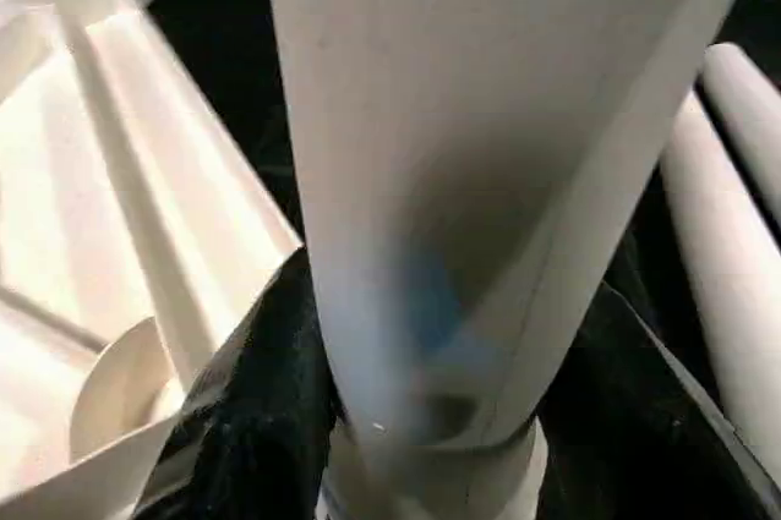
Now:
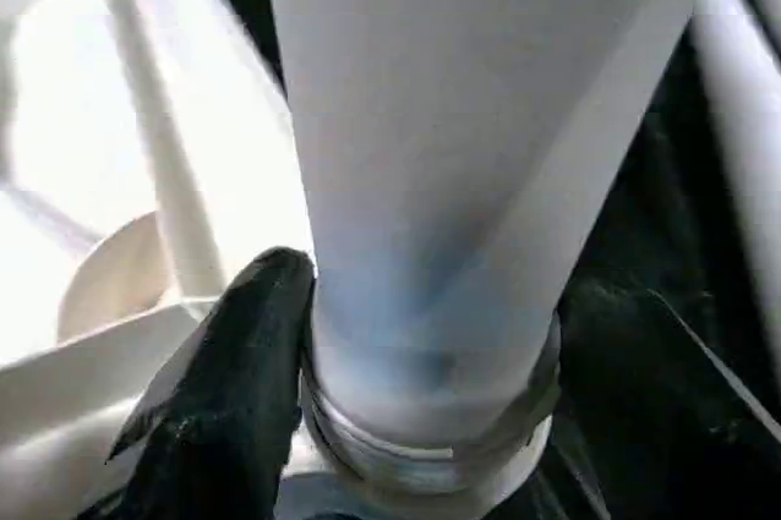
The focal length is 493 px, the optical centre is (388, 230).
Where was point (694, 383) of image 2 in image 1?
on the gripper
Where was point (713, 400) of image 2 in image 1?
on the gripper
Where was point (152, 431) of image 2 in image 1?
on the gripper
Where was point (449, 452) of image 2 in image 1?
out of view
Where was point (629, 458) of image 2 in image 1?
on the gripper
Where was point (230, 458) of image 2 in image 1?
on the gripper
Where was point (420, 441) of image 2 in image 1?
out of view
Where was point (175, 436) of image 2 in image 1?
on the gripper
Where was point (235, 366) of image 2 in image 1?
on the gripper
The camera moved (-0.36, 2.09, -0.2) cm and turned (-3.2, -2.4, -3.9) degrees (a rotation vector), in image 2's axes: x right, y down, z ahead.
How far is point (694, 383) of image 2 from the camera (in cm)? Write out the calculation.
Match in image 1: it moves with the camera, so can't triangulate
Depth by eye: about 6.2 cm
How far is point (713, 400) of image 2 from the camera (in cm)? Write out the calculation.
Match in image 1: it moves with the camera, so can't triangulate
Depth by eye: about 6.0 cm
